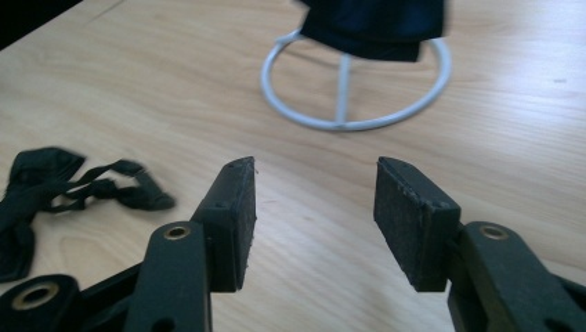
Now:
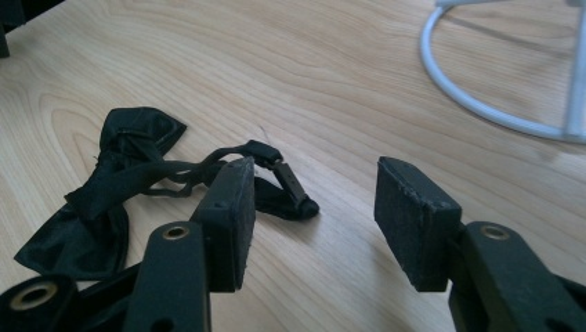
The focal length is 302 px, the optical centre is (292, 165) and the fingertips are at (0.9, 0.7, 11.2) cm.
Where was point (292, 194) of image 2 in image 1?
[148, 192]
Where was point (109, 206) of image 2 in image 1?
[15, 224]
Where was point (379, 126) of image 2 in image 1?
[227, 137]
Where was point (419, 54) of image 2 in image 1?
[259, 80]
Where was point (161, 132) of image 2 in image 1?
[61, 165]
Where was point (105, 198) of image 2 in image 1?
[9, 217]
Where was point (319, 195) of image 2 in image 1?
[179, 193]
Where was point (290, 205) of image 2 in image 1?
[147, 200]
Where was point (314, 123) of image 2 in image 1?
[182, 142]
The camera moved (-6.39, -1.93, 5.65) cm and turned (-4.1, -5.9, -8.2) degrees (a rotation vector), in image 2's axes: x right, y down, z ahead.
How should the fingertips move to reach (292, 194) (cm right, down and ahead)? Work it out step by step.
Same point in image 1: (148, 192)
Lens distortion: small
Corrected for the turn = (148, 192) rotated by (4.1, 5.9, 8.2) degrees = (184, 152)
Shift in x = 184 - 292 = -108 px
Pixels from centre = 184 - 292 = -108 px
Depth = (focal length × move right - pixels from centre × move ahead) / shift = (302 × (-6.39) - (-108) × 5.65) / (-108) = (-1929.78 - (-610.2)) / (-108) = -1319.58 / (-108) = 12.2 cm
Right of the camera = (x - centre x) × depth / focal length = (292 - 292) × 12.2 / 302 = 0.0 cm
Down from the camera = (y - centre y) × depth / focal length = (194 - 165) × 12.2 / 302 = 1.2 cm
From the fingertips = (right, down, depth) - fingertips = (0.0, 1.2, 12.2) - (0.9, 0.7, 11.2) = (-0.9, 0.5, 1.0) cm
Between the fingers? maybe
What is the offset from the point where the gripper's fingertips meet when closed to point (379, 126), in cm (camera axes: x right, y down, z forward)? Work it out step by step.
Same point in image 1: (227, 137)
Lens distortion: small
Corrected for the turn = (227, 137) rotated by (4.1, 5.9, 8.2) degrees = (265, 109)
Shift in x = 265 - 379 = -114 px
Pixels from centre = 265 - 292 = -27 px
Depth = (focal length × move right - pixels from centre × move ahead) / shift = (302 × (-6.39) - (-27) × 5.65) / (-114) = (-1929.78 - (-152.55)) / (-114) = -1777.23 / (-114) = 15.6 cm
Right of the camera = (x - centre x) × depth / focal length = (379 - 292) × 15.6 / 302 = 4.5 cm
Down from the camera = (y - centre y) × depth / focal length = (126 - 165) × 15.6 / 302 = -2.0 cm
From the fingertips = (right, down, depth) - fingertips = (4.5, -2.0, 15.6) - (0.9, 0.7, 11.2) = (3.6, -2.7, 4.4) cm
Between the fingers? no
